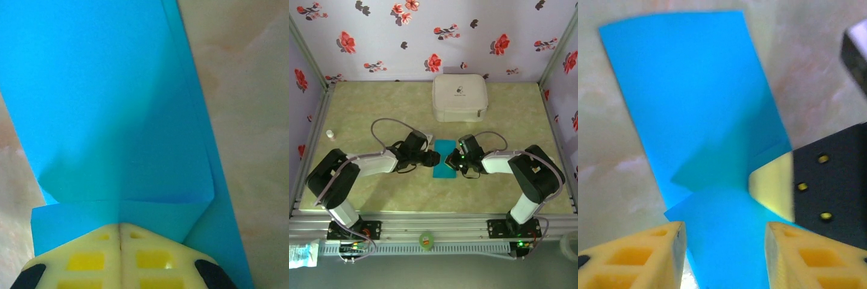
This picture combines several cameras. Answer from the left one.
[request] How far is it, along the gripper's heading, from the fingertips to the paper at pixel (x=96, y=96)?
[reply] 1.1 centimetres in the pointing direction.
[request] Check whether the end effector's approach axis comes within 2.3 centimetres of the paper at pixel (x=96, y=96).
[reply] No.
